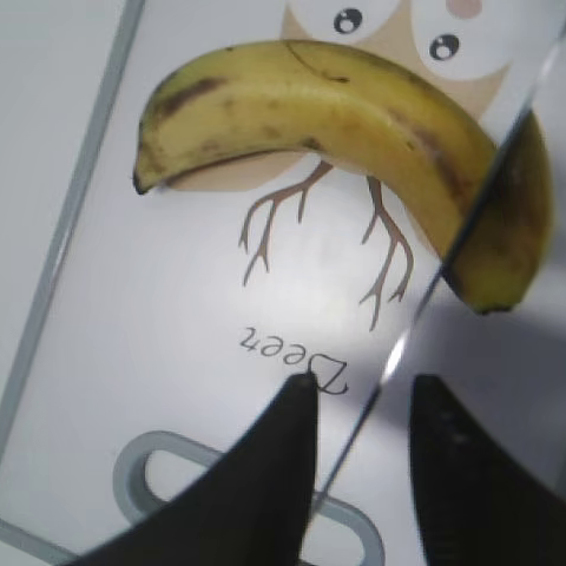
In the wrist camera image, the vertical offset of the banana at (x=335, y=100) from the gripper's pointing line is 6 centimeters up.
Along where the gripper points, the separation between its tips and the banana at (x=335, y=100) is 9 centimeters.
